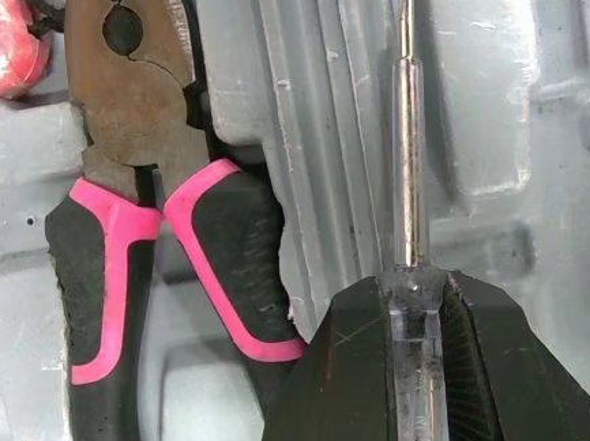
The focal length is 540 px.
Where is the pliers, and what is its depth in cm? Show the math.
Pixel: (132, 63)
Opposite edges: (53, 258), (281, 228)
Apparent size = √((281 − 53)² + (258 − 228)²) = 230 px
Actual size ≈ 4.8 cm
Distance from the camera = focal length × actual size / apparent size = 540 × 4.8 / 230 = 11.3 cm
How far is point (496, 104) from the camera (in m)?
0.110
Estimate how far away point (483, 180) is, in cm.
11.1
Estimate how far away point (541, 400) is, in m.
0.065
